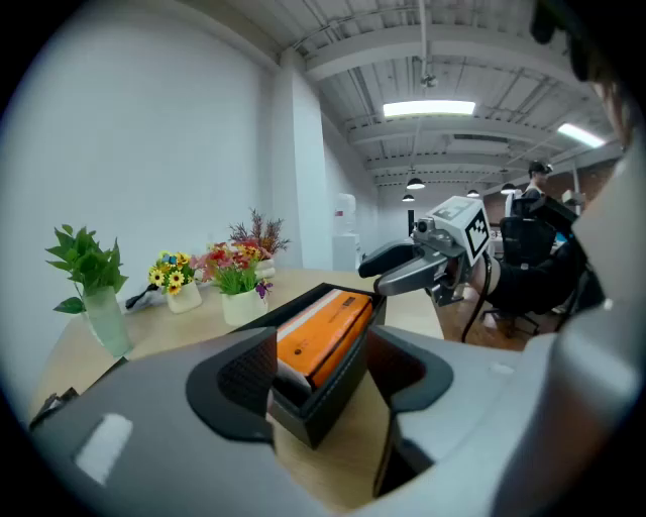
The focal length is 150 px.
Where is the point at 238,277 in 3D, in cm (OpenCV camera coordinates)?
(-17.7, 4.5, 29.5)

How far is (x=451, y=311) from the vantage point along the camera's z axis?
1374mm

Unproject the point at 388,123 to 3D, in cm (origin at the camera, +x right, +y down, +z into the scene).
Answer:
(123.9, -251.9, 221.0)

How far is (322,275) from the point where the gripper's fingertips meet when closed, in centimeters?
55.3

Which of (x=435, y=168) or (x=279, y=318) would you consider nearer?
(x=279, y=318)

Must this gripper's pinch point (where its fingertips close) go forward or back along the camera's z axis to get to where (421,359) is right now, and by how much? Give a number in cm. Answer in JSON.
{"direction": "back", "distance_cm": 6.3}

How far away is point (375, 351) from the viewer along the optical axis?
80 mm

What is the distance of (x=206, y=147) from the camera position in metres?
0.65

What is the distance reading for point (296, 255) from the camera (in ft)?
3.86

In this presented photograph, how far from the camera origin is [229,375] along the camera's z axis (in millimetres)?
43

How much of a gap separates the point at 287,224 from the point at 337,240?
2.287 ft

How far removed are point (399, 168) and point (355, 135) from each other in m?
1.95

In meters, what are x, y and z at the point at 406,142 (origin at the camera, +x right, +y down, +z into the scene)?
(1.957, -2.661, 2.813)

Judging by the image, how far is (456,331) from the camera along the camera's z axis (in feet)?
3.50

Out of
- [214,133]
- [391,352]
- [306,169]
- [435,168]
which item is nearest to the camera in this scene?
[391,352]

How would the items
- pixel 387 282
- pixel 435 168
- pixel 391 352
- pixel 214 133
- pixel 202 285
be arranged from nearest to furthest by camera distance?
pixel 391 352 < pixel 387 282 < pixel 202 285 < pixel 214 133 < pixel 435 168

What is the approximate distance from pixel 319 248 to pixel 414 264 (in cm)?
121.9

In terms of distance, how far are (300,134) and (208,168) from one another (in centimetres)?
77.3

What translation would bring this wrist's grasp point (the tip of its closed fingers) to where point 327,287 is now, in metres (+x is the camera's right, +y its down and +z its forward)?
(0.001, 0.004, 0.165)

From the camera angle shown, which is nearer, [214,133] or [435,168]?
[214,133]

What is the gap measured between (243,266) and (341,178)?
2.65m

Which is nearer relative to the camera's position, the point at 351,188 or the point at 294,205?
the point at 294,205

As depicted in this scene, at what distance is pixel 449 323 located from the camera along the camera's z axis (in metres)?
1.20

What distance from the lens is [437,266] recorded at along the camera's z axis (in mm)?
164

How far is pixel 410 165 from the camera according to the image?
11.411 feet

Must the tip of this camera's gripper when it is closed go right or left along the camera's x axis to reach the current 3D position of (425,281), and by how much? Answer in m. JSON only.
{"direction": "right", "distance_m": 0.124}

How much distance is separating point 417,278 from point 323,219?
1.33 meters
